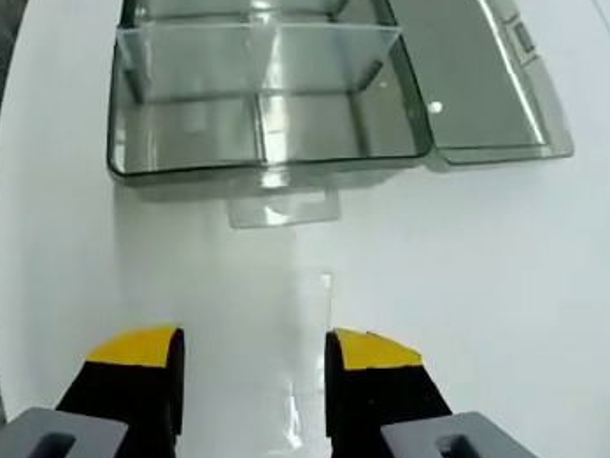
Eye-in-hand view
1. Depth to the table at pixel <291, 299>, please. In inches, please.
Around 6.3 inches.
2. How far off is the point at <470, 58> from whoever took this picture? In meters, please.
0.178 meters.
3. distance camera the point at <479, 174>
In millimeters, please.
The camera is 193 millimeters from the point at <479, 174>.
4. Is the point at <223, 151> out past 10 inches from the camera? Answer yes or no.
no
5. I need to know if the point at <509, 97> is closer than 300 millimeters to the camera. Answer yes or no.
yes
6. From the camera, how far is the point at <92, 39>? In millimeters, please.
It's about 155 millimeters away.
